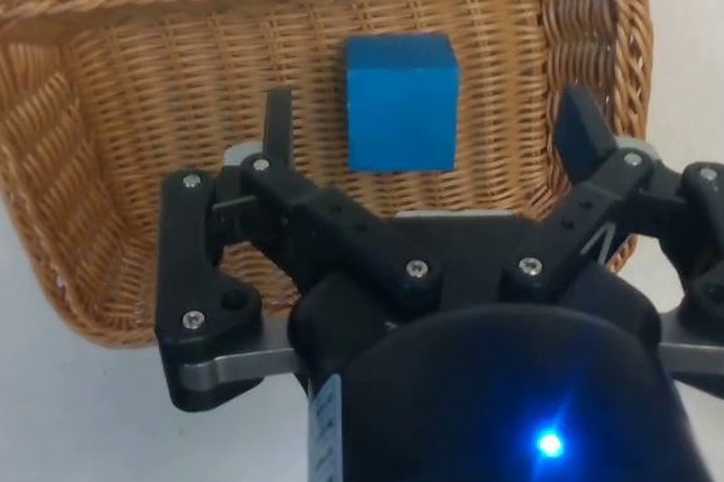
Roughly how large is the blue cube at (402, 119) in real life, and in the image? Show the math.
True size: about 6.6 cm
Endpoints: (401, 35), (404, 171)
Size in the image = sqrt((404 - 401)^2 + (171 - 35)^2) = 136 px
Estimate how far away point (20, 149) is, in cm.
35.2
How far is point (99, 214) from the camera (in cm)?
40.8
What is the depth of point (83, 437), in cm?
53.3
